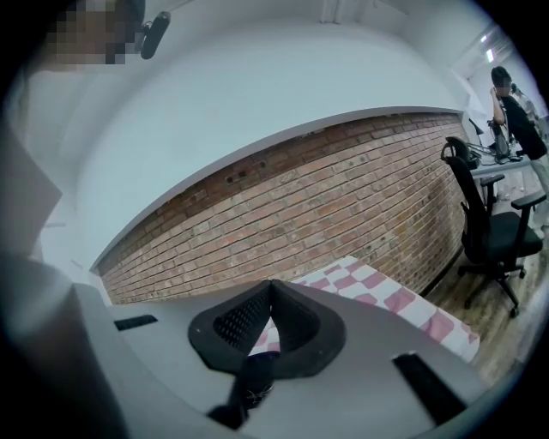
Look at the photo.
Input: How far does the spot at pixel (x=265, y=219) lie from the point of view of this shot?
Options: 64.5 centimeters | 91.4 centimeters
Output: 64.5 centimeters
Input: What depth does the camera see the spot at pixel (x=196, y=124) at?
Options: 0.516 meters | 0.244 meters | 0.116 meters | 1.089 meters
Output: 0.516 meters
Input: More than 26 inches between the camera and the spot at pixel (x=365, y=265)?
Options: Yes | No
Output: No
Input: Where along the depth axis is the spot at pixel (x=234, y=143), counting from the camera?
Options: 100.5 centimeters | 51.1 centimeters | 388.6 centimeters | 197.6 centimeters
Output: 51.1 centimeters
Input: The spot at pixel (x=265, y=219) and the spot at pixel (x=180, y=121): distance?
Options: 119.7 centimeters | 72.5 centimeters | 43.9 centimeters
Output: 72.5 centimeters
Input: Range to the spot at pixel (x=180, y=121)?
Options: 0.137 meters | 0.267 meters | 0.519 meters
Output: 0.519 meters
